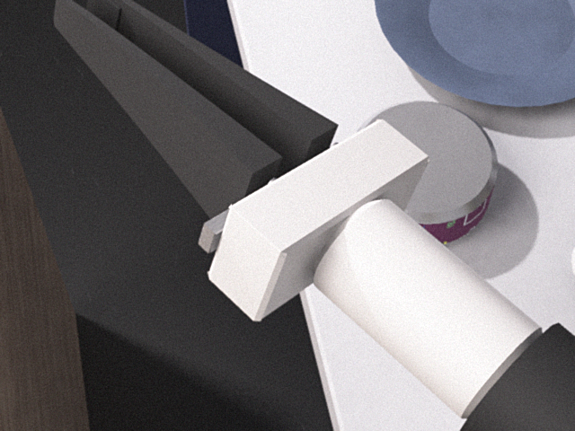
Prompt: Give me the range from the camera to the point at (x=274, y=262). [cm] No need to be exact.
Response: approx. 36 centimeters

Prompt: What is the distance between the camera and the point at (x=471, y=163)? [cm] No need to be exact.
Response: approx. 62 centimeters

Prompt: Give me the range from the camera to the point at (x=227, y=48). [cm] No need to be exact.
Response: approx. 117 centimeters

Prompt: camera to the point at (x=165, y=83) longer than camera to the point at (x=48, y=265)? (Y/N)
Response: N

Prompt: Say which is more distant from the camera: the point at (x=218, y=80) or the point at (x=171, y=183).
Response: the point at (x=171, y=183)

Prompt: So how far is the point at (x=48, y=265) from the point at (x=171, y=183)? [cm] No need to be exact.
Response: approx. 33 centimeters

